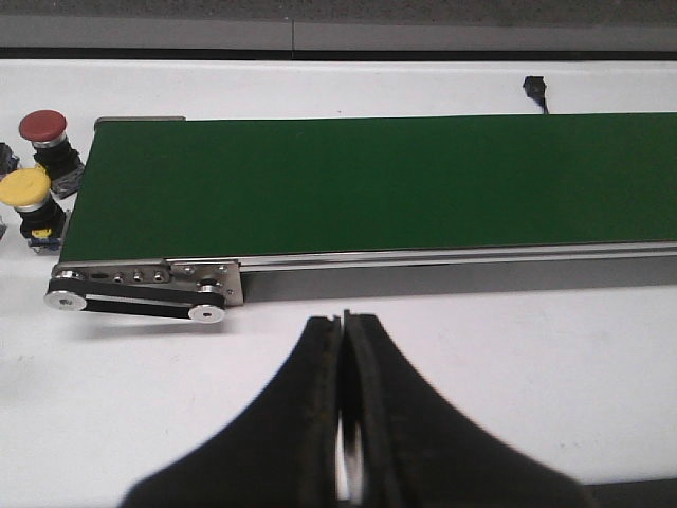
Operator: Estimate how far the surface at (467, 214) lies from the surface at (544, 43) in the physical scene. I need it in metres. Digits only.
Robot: 0.350
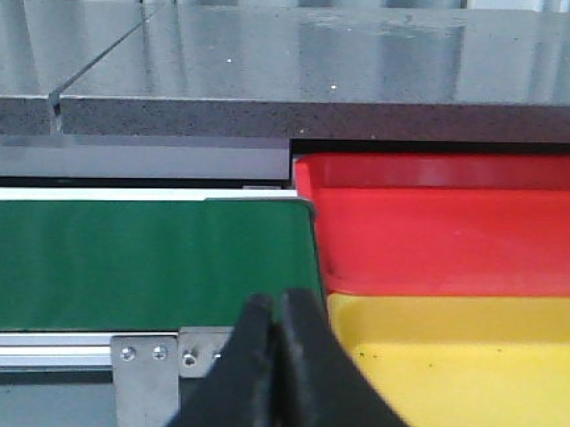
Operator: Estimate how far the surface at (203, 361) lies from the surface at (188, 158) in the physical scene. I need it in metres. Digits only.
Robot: 0.343
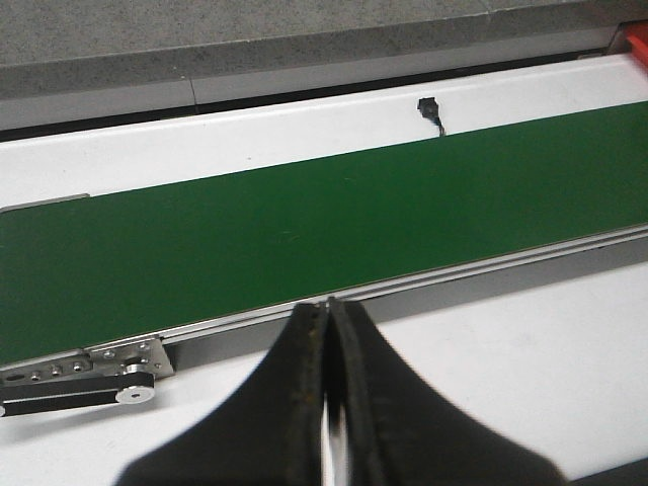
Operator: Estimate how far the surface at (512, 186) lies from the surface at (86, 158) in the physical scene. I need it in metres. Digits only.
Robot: 0.462
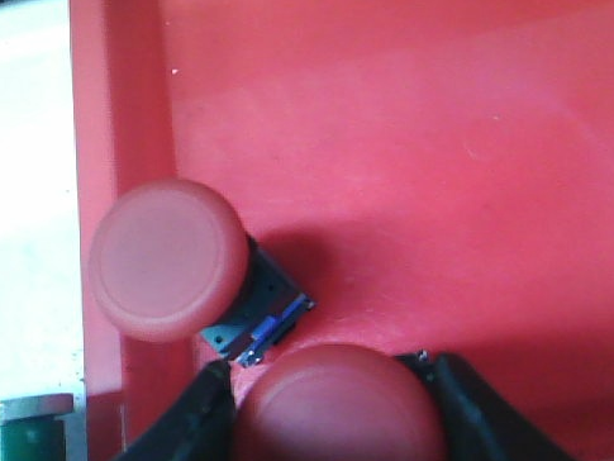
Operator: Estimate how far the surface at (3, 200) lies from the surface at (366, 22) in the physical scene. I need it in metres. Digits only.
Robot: 0.156
